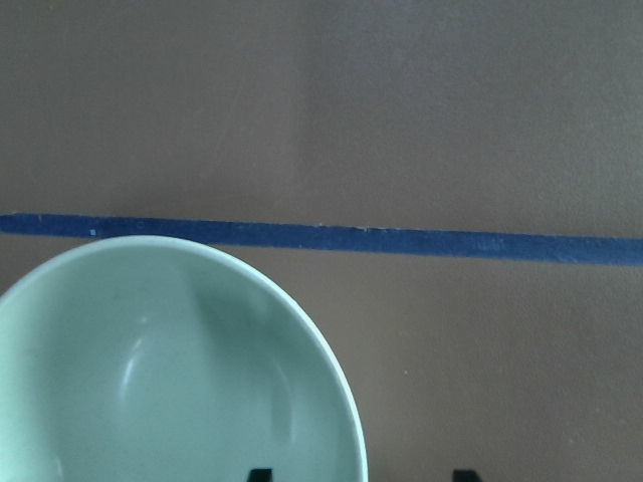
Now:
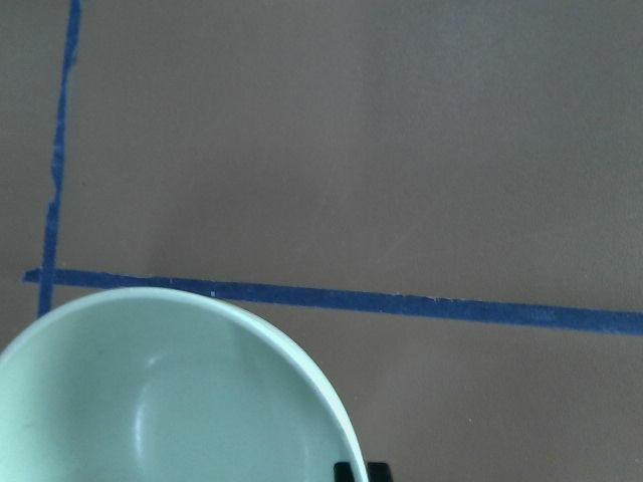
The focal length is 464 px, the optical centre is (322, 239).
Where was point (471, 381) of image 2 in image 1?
[408, 326]
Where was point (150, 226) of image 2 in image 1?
[13, 150]
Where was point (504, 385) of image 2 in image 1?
[446, 329]
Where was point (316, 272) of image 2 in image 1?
[222, 202]
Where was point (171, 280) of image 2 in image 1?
[40, 217]
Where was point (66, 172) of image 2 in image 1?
out of view
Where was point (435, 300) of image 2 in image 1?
[365, 231]
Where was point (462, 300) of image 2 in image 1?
[397, 230]
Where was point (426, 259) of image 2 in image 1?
[355, 182]
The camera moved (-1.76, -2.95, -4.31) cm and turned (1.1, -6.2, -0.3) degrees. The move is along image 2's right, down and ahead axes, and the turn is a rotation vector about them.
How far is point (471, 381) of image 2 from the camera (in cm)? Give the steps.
In image 1: (408, 326)
Lens distortion: small
Without the rotation = (408, 326) rotated by (-1.1, 6.2, 0.3) degrees = (461, 338)
Parallax in y = 338 - 381 = -43 px
Pixels from centre = 338 - 239 = 99 px
Depth = (focal length * move down - pixels from centre * move ahead) / parallax = (464 * (-2.95) - 99 * (-4.31)) / (-43) = (-1368.8 - (-426.69)) / (-43) = -942.11 / (-43) = 21.9 cm
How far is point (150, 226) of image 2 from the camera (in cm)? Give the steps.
In image 1: (13, 150)
Lens distortion: small
Without the rotation = (13, 150) rotated by (-1.1, 6.2, 0.3) degrees = (82, 163)
Parallax in x = 82 - 150 = -68 px
Pixels from centre = 82 - 322 = -240 px
Depth = (focal length * move right - pixels from centre * move ahead) / parallax = (464 * (-1.76) - (-240) * (-4.31)) / (-68) = (-816.64 - 1034.4) / (-68) = -1851.04 / (-68) = 27.2 cm
